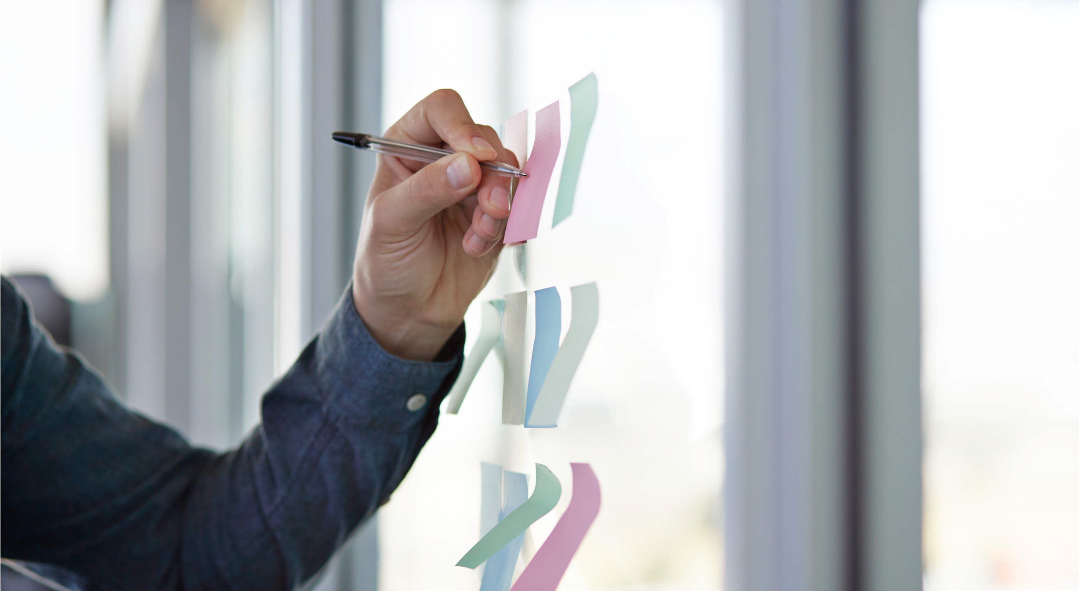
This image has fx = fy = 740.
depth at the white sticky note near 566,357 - 416 mm
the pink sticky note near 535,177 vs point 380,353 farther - point 380,353
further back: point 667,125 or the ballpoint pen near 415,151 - point 667,125
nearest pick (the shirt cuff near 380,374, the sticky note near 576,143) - the sticky note
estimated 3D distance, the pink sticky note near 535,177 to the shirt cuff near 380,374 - 199 mm
